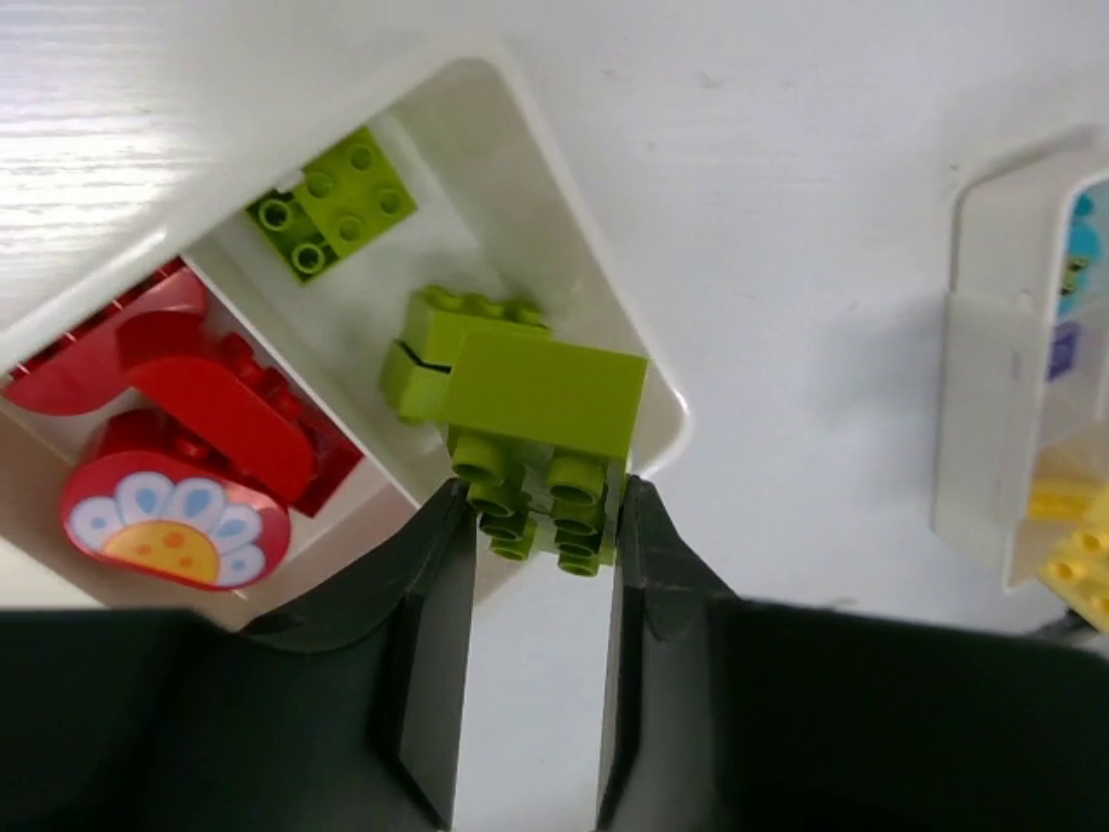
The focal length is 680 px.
Query: Sweeping across the picture rightward, which of the red legos or the lime green lego at x=529, y=390 gets touched first?
Result: The red legos.
Query: If the image were spun half a turn in its own plane, would the lime green lego at x=529, y=390 lie to the left or right of the red legos?
Result: Left.
Query: If the camera's near clipping plane were pushed steadily outward, which of the red legos or the lime green lego at x=529, y=390 would get clipped first?
Result: The lime green lego.
Query: Would the small green plate at x=333, y=208 be on the left or right hand side of a person facing the camera head-on?
Result: Right.
